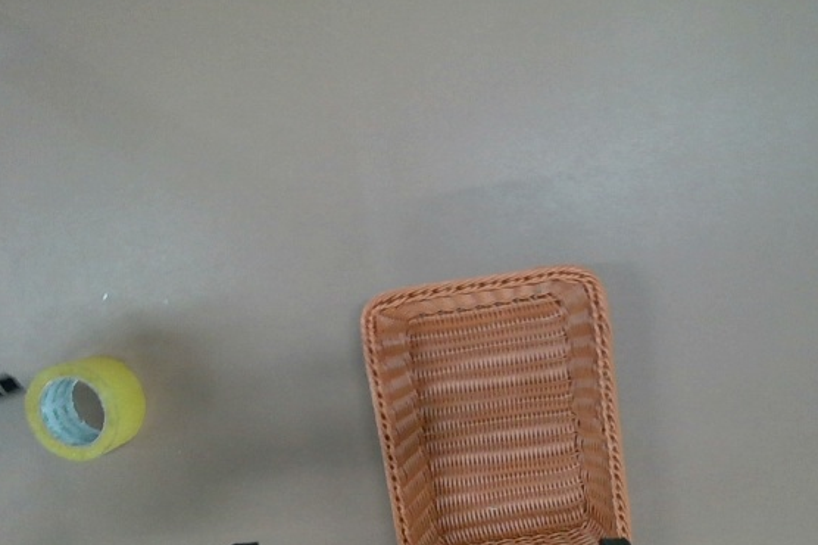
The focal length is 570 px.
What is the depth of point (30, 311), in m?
0.66
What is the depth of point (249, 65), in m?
0.60
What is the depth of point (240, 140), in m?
0.61
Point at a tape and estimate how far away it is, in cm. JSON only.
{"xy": [75, 429], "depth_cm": 65.7}
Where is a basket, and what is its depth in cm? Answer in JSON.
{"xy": [490, 368], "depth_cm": 63.1}
